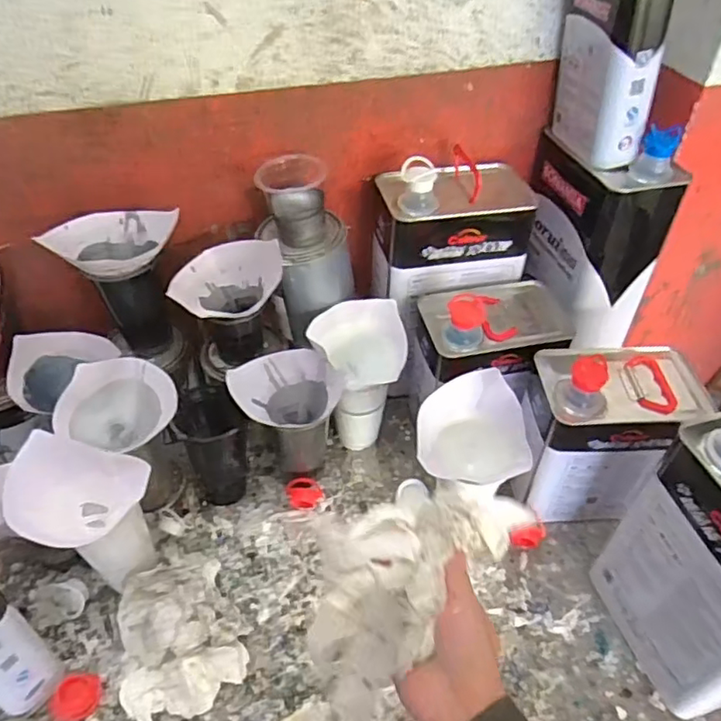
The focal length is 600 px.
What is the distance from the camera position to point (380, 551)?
47.2 cm

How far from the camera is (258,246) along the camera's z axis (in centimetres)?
68.2

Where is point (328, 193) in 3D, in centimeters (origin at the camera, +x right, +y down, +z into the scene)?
(-3.8, -19.9, 72.2)

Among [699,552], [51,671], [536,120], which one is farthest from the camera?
[536,120]

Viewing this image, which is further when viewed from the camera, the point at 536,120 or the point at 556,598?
the point at 536,120

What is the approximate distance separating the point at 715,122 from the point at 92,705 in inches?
34.49

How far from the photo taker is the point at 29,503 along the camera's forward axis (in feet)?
1.891

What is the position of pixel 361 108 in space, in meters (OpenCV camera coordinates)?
(0.001, -0.278, 0.669)

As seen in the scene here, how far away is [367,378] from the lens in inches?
29.29

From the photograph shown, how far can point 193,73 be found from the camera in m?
0.605

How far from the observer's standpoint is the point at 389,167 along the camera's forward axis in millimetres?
722

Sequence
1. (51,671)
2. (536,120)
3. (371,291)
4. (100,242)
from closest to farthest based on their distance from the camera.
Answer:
(51,671), (100,242), (536,120), (371,291)

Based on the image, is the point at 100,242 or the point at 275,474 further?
the point at 275,474

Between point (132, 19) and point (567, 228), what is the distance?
516 millimetres

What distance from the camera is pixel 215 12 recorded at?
0.574 m

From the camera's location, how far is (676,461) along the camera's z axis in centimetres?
51.7

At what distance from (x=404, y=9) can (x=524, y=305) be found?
1.132 ft

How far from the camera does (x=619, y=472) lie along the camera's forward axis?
0.668 m

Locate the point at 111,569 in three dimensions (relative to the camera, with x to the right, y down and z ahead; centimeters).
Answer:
(-24.7, 20.7, 59.9)

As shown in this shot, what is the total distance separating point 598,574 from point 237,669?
1.284 feet

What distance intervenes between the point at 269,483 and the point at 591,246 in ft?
1.577

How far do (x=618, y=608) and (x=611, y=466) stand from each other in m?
0.147

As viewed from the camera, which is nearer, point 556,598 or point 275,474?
point 556,598
